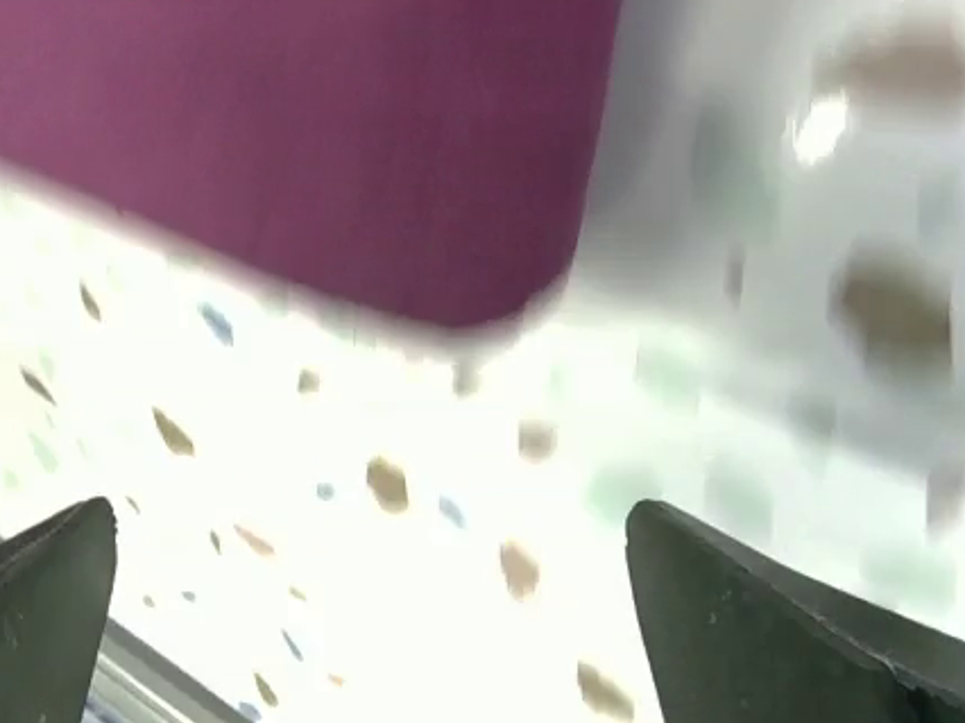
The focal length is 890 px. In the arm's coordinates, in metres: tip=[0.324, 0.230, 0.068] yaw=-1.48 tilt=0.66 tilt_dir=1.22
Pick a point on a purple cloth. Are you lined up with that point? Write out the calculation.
Purple cloth: pixel (327, 66)
Where the gripper would land, going straight down: (532, 369)
Error right in the picture ~ -0.026 m
Error up in the picture ~ 0.065 m
Picture right, in the arm's axes = (cos(yaw), sin(yaw)) = (cos(-1.48), sin(-1.48)) = (0.091, -0.996)
Picture up, in the arm's axes = (-sin(yaw), cos(yaw)) = (0.996, 0.091)
Move = error right * picture right + error up * picture up = -0.026 * (0.091, -0.996) + 0.065 * (0.996, 0.091) = (0.062, 0.032) m
Goal = tip + move = (0.324, 0.230) + (0.062, 0.032) = (0.386, 0.262) m
Length of the move = sqrt(0.062**2 + 0.032**2) = 0.070 m
Lined up (within 0.02 m)? 0.070 >= 0.02, so no
